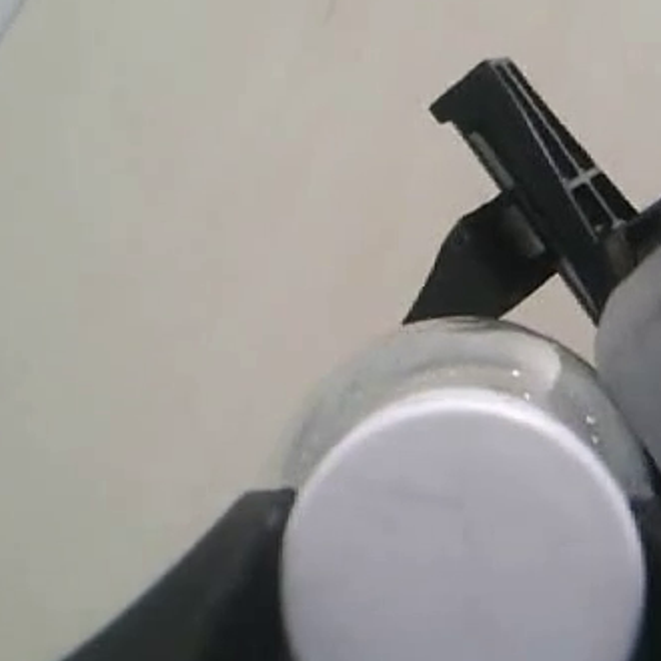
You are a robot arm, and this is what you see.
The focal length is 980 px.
Say whether the white bottle cap near (463, 577) is less than 0.045 m from the pincer tips. Yes.
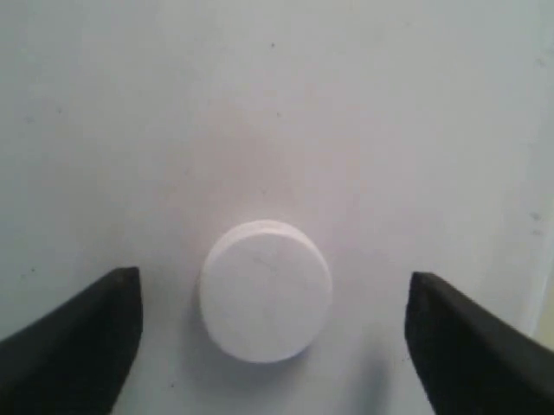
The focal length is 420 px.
Say whether the white tray near (260, 104) is less than 0.042 m from the pincer tips. No.
